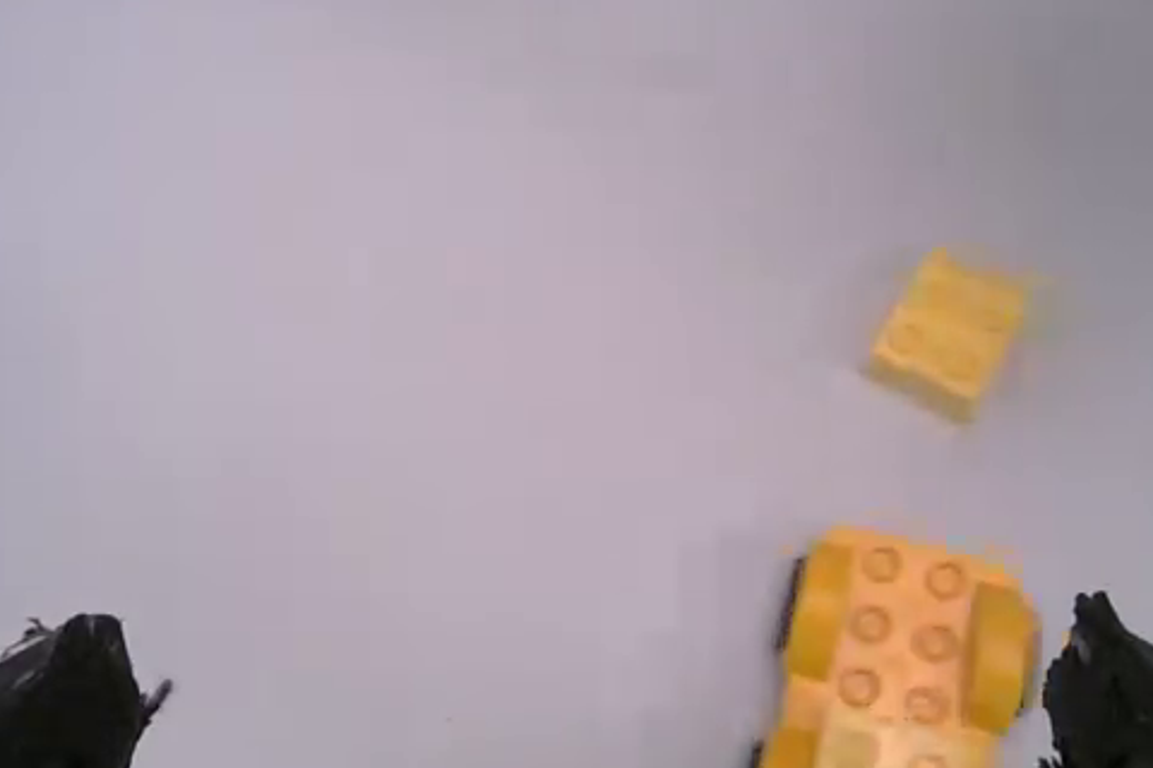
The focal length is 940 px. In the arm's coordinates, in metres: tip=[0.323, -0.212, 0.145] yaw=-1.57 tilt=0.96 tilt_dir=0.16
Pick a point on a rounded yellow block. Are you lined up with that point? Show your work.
Rounded yellow block: pixel (820, 606)
Spot straight below the gripper: (728, 765)
Error right in the image ≈ 0.028 m
Error up in the image ≈ 0.033 m
Image right, in the arm's axes = (cos(yaw), sin(yaw)) = (cos(-1.57), sin(-1.57)) = (0.001, -1.000)
Image up, in the arm's axes = (-sin(yaw), cos(yaw)) = (1.000, 0.001)
Move = error right * image right + error up * image up = 0.028 * (0.001, -1.000) + 0.033 * (1.000, 0.001) = (0.033, -0.028) m
New position = tip + move = (0.323, -0.212) + (0.033, -0.028) = (0.356, -0.240) m
Length of the move = sqrt(0.033^2 + (-0.028)^2) = 0.043 m
Lined up (within 0.02 m)? 0.043 >= 0.02, so no
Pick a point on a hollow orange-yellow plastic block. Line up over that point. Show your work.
Hollow orange-yellow plastic block: pixel (942, 342)
Spot straight below the gripper: (728, 765)
Error right in the image ≈ 0.070 m
Error up in the image ≈ 0.108 m
Image right, in the arm's axes = (cos(yaw), sin(yaw)) = (cos(-1.57), sin(-1.57)) = (0.001, -1.000)
Image up, in the arm's axes = (-sin(yaw), cos(yaw)) = (1.000, 0.001)
Move = error right * image right + error up * image up = 0.070 * (0.001, -1.000) + 0.108 * (1.000, 0.001) = (0.108, -0.070) m
New position = tip + move = (0.323, -0.212) + (0.108, -0.070) = (0.431, -0.282) m
Length of the move = sqrt(0.108^2 + (-0.070)^2) = 0.129 m
Already lined up (within 0.02 m)? 0.129 >= 0.02, so no
